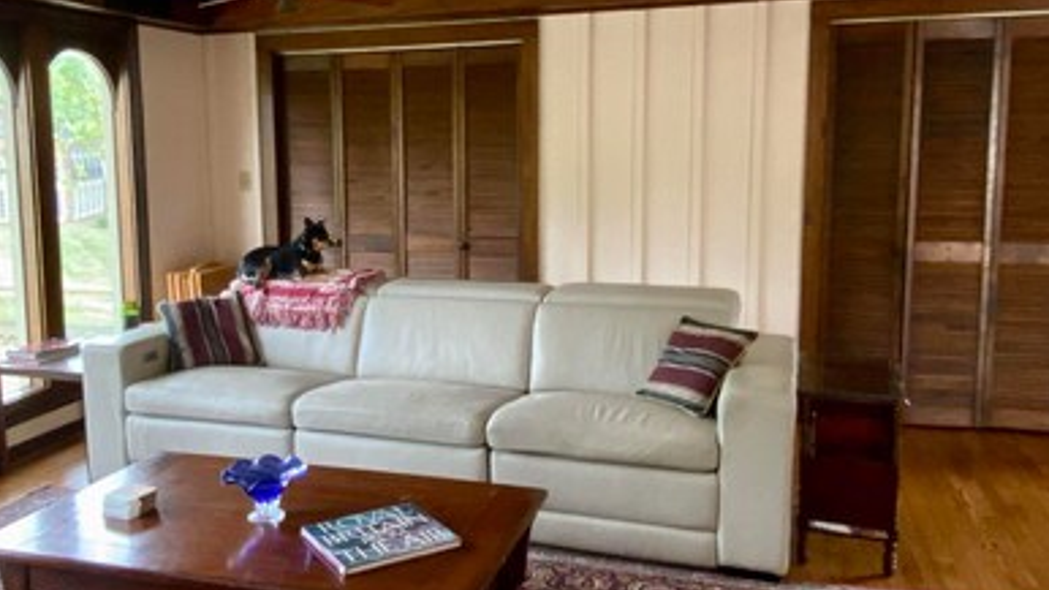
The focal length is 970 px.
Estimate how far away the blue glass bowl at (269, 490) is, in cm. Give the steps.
Edge pixels: (222, 470), (307, 470)
Physical size ≈ 22.5 cm
Size in pixels = 307 - 222 = 85 px
Depth = focal length * physical size / size in pixels = 970 * 22.5 / 85 = 256.8 cm
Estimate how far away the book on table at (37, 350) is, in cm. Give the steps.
Edge pixels: (4, 355), (80, 347)
Physical size ≈ 35.1 cm
Size in pixels = sqrt((80 - 4)^2 + (355 - 347)^2) = 76 px
Depth = focal length * physical size / size in pixels = 970 * 35.1 / 76 = 448.0 cm
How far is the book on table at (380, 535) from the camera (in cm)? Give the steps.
Edge pixels: (316, 556), (446, 525)
Physical size ≈ 32.9 cm
Size in pixels = sqrt((446 - 316)^2 + (556 - 525)^2) = 134 px
Depth = focal length * physical size / size in pixels = 970 * 32.9 / 134 = 238.2 cm
